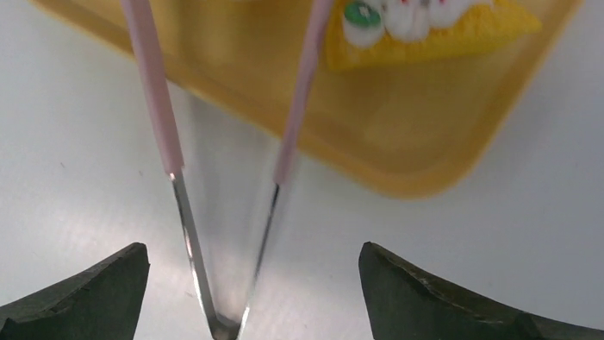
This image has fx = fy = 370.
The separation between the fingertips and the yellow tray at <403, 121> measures 8.8 cm.
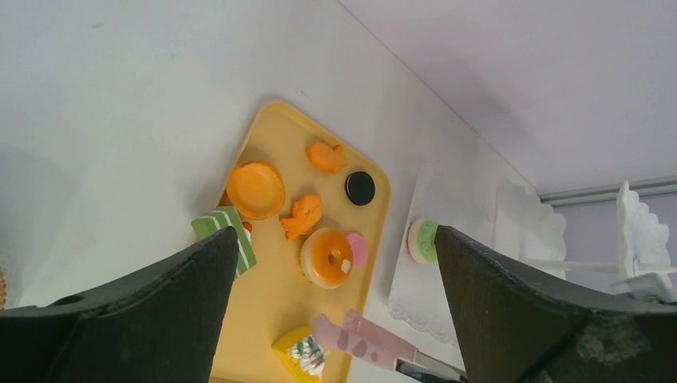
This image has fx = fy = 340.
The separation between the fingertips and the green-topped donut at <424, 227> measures 38.0 cm.
